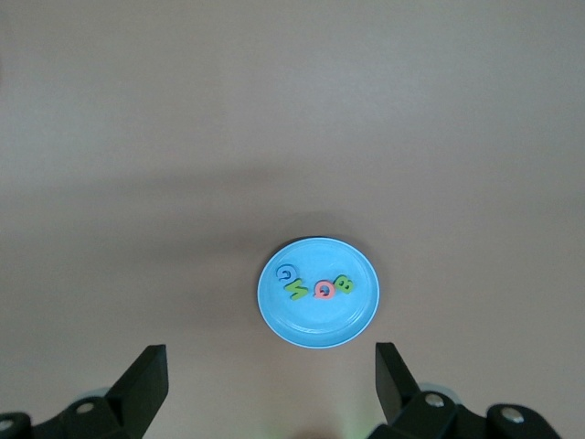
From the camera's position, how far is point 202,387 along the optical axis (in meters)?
0.654

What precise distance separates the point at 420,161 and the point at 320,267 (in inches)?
9.06

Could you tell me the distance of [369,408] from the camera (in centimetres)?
66.2

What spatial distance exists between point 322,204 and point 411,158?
15.4 centimetres

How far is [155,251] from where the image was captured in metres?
0.585

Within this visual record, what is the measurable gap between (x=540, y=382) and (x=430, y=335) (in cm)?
23.3

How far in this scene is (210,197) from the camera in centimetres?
56.1

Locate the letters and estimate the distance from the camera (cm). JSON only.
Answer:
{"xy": [332, 291], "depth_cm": 58.7}

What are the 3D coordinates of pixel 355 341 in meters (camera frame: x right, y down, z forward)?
(0.107, 0.214, 0.625)

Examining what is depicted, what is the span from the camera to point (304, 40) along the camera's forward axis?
501mm

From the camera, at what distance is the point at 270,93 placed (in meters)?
0.520

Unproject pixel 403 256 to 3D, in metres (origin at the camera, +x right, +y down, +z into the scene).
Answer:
(0.180, 0.059, 0.584)

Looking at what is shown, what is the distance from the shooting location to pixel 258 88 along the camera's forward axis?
518 mm

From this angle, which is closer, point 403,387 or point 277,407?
point 403,387

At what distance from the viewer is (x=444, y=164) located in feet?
1.784

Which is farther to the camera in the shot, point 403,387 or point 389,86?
point 389,86

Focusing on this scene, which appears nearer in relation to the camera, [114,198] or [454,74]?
[454,74]

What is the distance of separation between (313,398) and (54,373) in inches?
19.05
